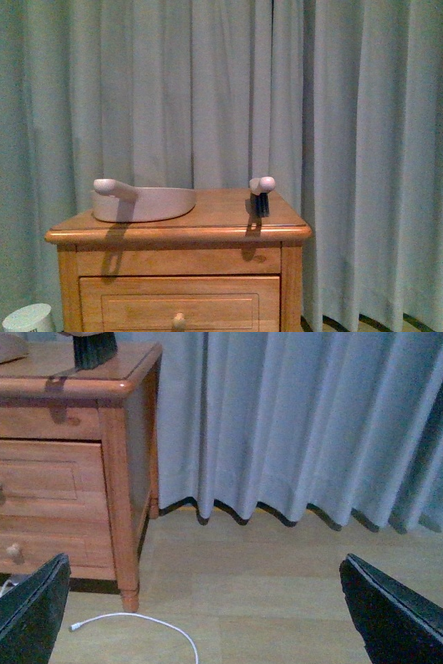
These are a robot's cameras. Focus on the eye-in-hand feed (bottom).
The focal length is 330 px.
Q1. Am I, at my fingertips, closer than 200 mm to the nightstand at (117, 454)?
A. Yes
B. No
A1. B.

